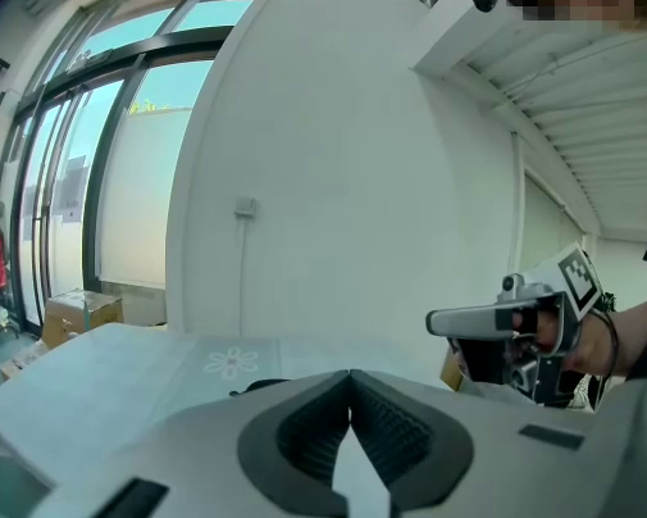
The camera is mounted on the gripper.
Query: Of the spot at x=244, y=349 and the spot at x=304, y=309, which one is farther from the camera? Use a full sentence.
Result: Between the spot at x=304, y=309 and the spot at x=244, y=349, the greater distance from the camera belongs to the spot at x=304, y=309.
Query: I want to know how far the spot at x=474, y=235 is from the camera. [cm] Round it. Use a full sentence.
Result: Measured from the camera, the spot at x=474, y=235 is 107 cm away.
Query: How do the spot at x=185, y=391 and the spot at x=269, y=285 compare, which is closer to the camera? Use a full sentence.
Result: Out of the spot at x=185, y=391 and the spot at x=269, y=285, closest to the camera is the spot at x=185, y=391.
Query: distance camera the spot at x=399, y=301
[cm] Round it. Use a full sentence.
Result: The spot at x=399, y=301 appears at a camera distance of 100 cm.
